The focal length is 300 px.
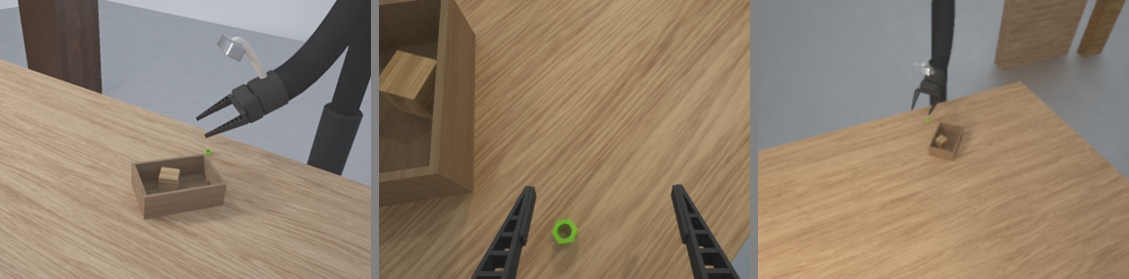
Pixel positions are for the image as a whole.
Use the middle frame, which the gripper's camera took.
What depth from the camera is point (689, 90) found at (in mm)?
204

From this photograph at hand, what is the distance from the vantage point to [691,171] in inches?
7.15

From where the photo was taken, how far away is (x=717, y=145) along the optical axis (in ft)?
0.608

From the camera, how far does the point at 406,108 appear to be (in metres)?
0.218

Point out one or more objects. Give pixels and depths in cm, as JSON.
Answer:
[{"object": "cube", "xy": [408, 83], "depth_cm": 19.8}, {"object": "nut", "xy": [559, 226], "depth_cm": 17.7}]

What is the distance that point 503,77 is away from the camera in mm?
231

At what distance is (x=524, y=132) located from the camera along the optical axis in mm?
210

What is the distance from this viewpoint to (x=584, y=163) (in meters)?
0.195
